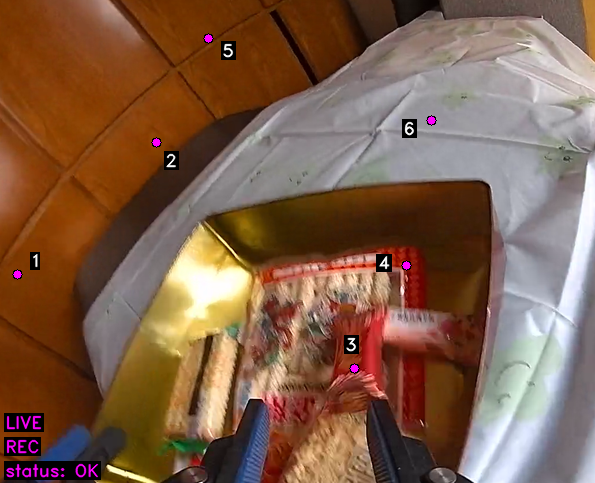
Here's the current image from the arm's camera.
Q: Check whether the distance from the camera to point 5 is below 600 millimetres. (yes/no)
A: no
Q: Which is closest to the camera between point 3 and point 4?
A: point 3
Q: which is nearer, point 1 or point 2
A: point 1
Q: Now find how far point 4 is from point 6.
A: 213 millimetres
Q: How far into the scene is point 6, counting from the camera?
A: 364 millimetres
